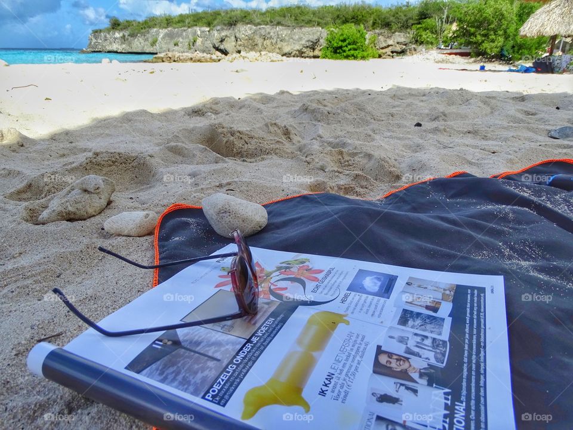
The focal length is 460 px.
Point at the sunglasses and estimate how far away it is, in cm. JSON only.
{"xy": [238, 283], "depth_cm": 35.4}
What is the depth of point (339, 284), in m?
0.423
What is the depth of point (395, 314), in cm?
38.1
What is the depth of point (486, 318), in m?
0.370
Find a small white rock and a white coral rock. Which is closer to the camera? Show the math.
Small white rock: pixel (233, 215), depth ≈ 52.1 cm
White coral rock: pixel (79, 200), depth ≈ 61.2 cm
Compare the depths: 52.1 < 61.2
Closer to the camera: small white rock
